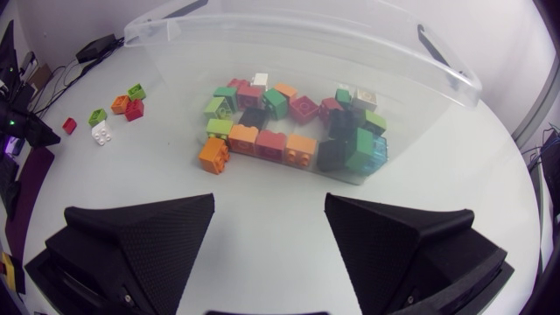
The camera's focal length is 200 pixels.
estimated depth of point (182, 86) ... 16.9 cm
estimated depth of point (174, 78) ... 16.1 cm
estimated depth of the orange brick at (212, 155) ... 21.4 cm
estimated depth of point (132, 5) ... 47.6 cm
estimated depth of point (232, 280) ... 16.3 cm
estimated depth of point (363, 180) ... 21.2 cm
